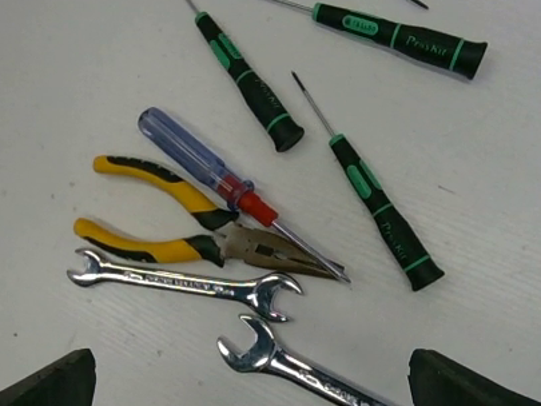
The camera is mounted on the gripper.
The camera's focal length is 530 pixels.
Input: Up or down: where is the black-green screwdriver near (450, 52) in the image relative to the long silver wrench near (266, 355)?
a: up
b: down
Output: a
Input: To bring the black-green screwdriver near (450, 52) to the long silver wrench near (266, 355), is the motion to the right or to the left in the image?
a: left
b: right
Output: a
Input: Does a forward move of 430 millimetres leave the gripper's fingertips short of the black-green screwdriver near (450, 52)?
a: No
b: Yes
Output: a
